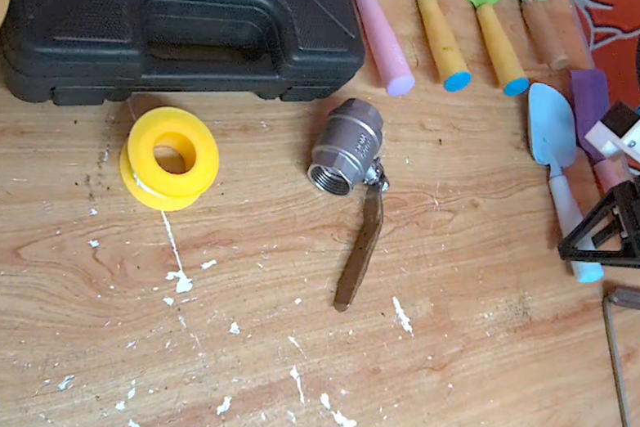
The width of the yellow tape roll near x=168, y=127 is 5.7 centimetres.
